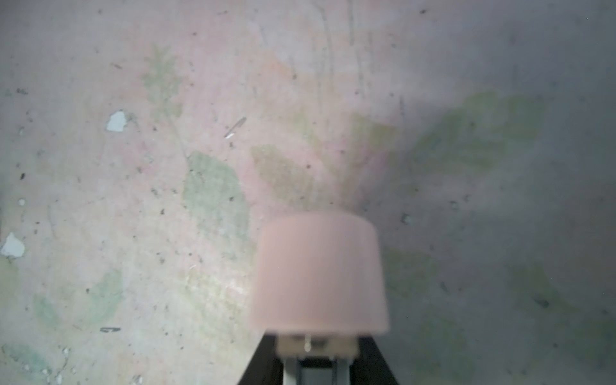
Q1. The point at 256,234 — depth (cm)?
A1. 10.2 centimeters

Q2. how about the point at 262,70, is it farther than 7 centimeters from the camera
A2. yes

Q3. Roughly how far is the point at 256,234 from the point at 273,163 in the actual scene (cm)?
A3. 3.2 centimeters

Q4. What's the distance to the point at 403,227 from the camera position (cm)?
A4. 9.3 centimeters

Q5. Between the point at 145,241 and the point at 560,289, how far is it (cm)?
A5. 18.7 centimeters

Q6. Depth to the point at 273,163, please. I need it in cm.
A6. 10.0 centimeters

